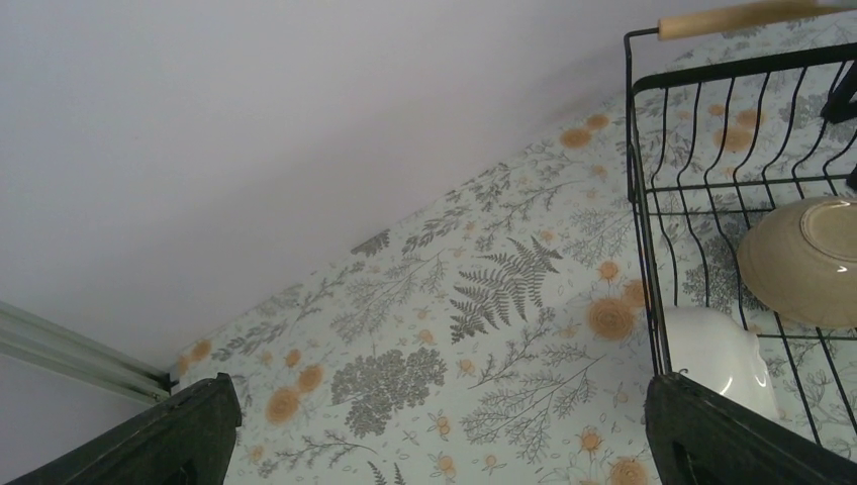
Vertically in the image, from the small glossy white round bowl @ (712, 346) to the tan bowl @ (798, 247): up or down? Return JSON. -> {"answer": "up"}
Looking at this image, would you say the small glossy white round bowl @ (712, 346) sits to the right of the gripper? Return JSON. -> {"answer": true}
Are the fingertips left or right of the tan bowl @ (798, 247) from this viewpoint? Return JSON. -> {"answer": "left"}
